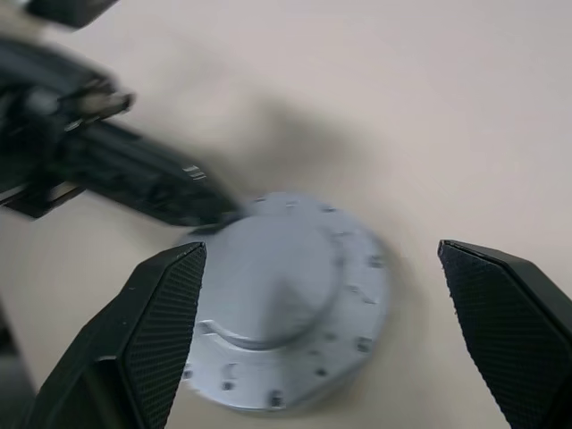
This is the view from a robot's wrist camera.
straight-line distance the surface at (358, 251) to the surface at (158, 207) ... 8.2 cm.
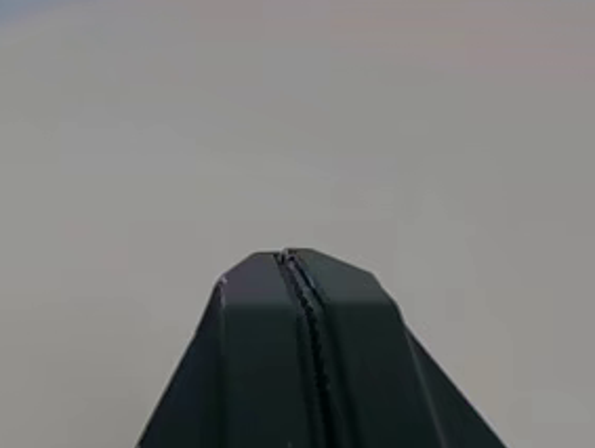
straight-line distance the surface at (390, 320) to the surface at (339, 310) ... 0.5 cm.
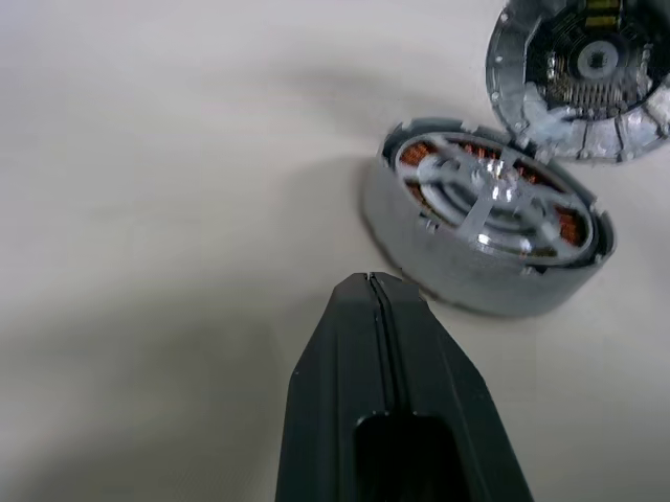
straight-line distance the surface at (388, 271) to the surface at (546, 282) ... 5.2 cm.
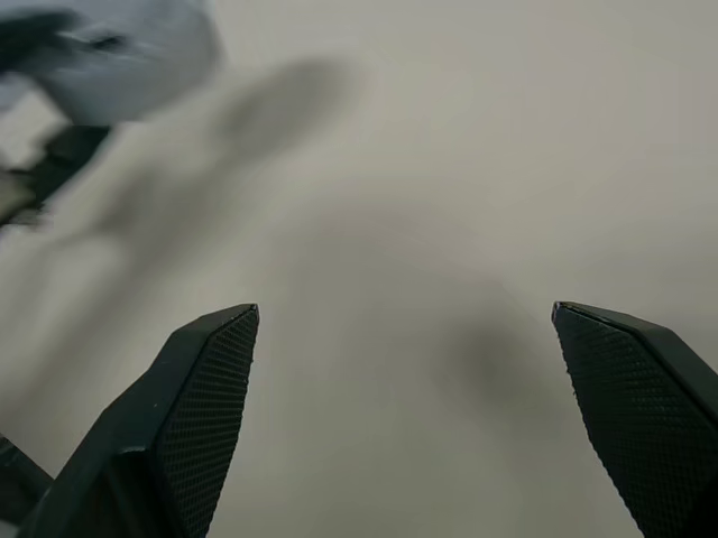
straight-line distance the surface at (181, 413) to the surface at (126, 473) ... 1.0 cm.
